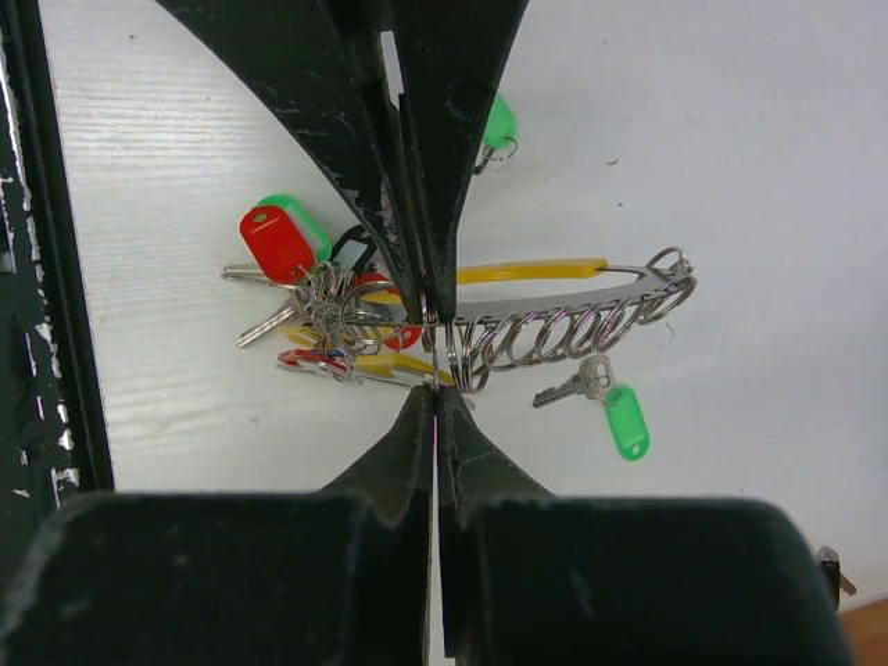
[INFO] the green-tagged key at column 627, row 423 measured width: 21mm
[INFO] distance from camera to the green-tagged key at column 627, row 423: 319mm
